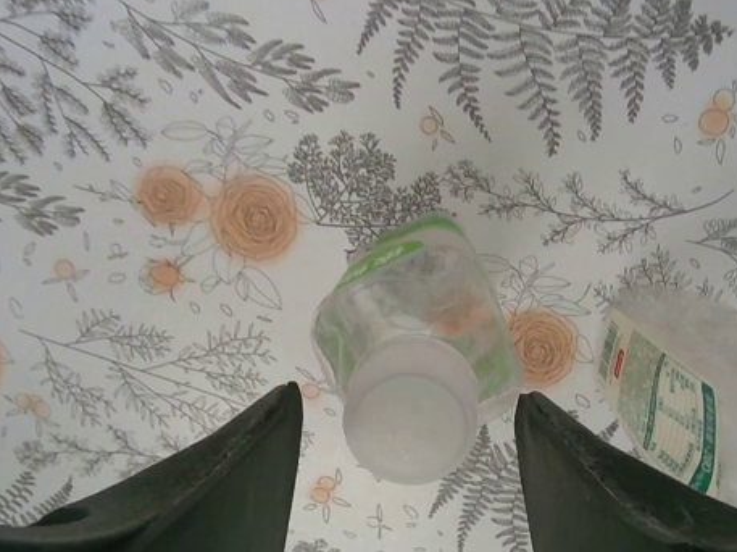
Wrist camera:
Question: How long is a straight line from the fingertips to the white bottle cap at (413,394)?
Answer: ~0.3 inches

